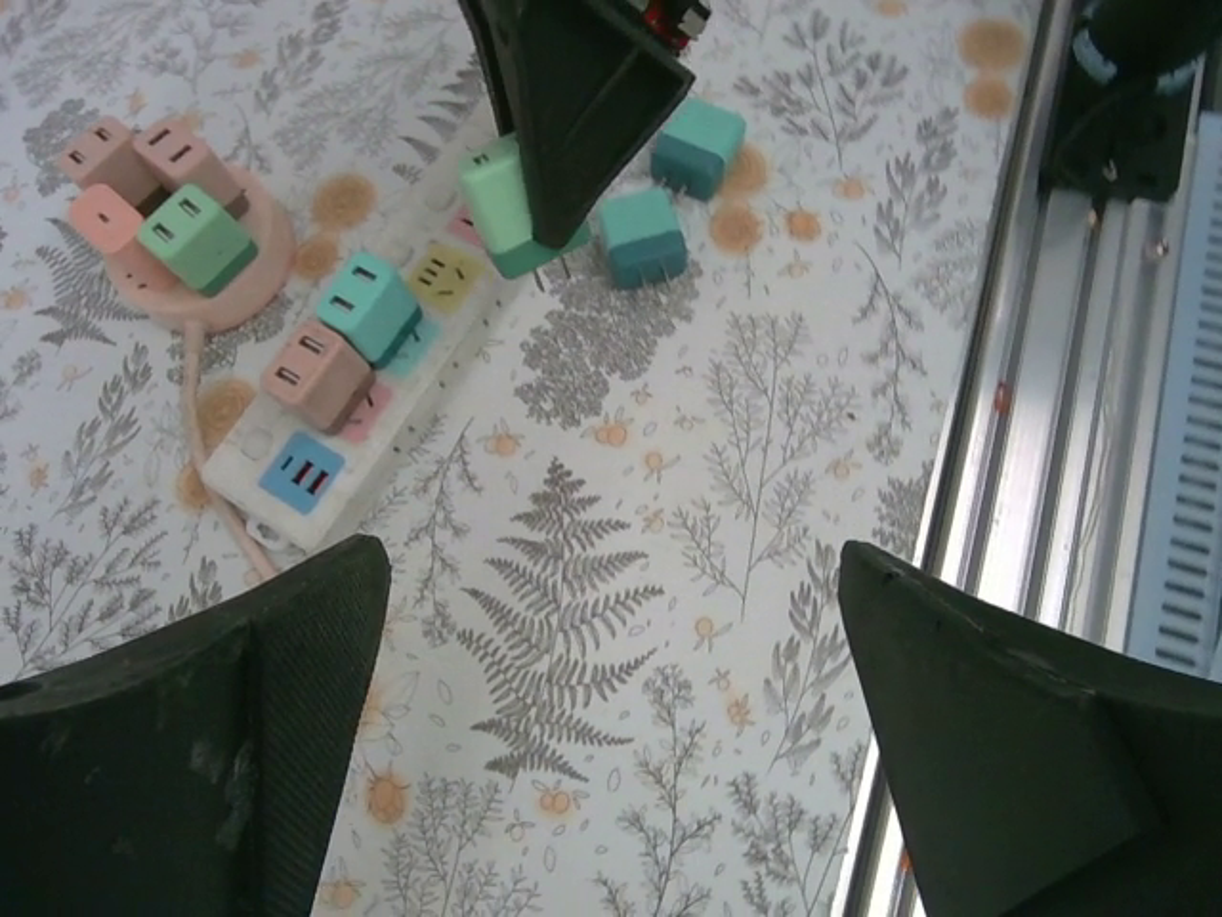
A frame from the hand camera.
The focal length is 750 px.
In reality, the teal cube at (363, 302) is 4.5 cm wide.
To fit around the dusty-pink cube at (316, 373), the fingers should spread 4.4 cm.
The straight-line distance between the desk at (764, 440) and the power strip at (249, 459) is 26.7 cm.
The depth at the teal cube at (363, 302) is 35.2 cm.
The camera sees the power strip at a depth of 38.1 cm.
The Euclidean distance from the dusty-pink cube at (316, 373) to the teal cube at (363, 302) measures 4.1 cm.
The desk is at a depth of 39.4 cm.
